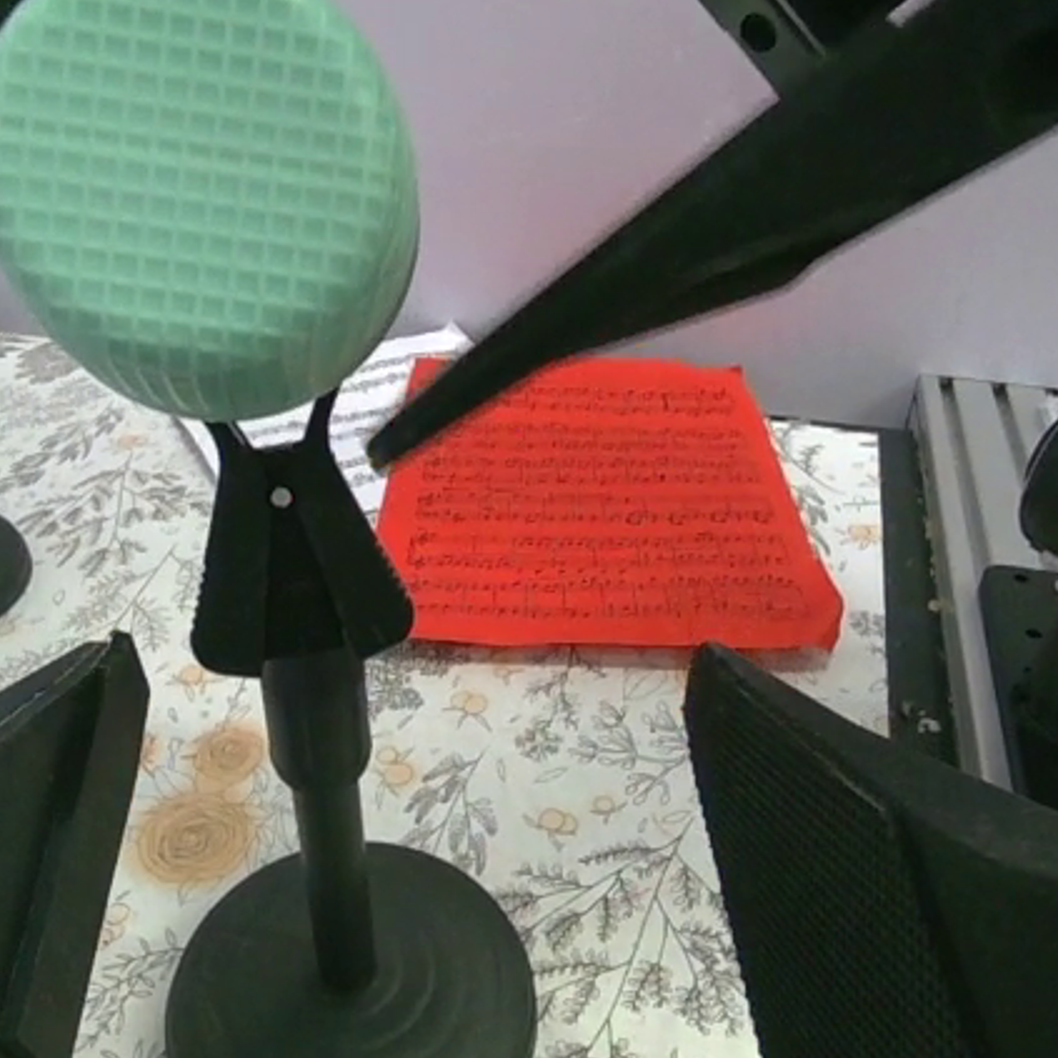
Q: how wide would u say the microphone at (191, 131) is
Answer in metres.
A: 0.040 metres.
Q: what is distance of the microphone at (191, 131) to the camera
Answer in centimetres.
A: 8.7 centimetres.
